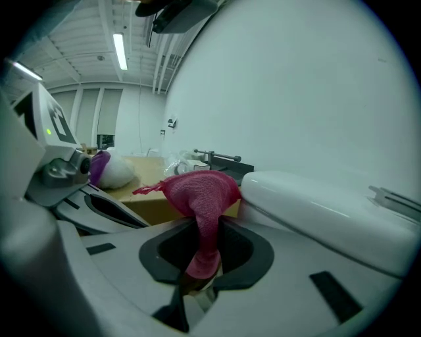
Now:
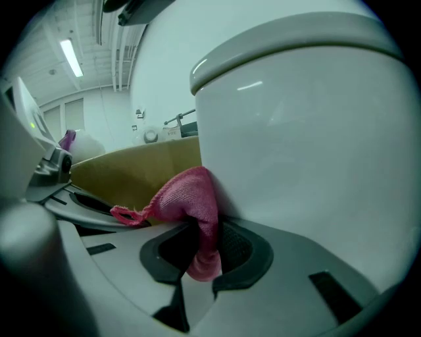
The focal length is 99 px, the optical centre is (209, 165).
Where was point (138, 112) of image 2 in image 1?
[170, 121]
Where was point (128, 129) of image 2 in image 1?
[156, 133]
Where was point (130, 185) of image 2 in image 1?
hidden
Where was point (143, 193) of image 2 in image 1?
hidden
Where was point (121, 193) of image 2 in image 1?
hidden
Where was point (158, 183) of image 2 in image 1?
hidden
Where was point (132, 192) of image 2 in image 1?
hidden
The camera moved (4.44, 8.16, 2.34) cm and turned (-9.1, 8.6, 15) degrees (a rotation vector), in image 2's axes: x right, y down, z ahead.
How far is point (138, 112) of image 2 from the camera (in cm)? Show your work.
Match in image 1: (170, 121)
Lens distortion: too large to triangulate
Depth ≈ 109.4 cm
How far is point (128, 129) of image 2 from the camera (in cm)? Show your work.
Match in image 1: (156, 133)
Lens distortion: too large to triangulate
Depth ≈ 248.9 cm
